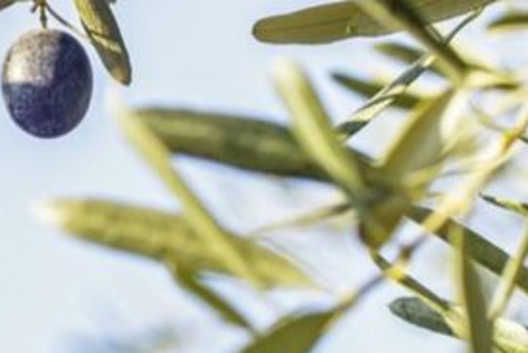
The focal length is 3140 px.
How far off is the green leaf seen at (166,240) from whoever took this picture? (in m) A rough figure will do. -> 0.59
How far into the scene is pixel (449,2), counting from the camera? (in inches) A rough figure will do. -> 32
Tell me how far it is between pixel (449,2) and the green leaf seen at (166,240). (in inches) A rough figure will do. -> 10
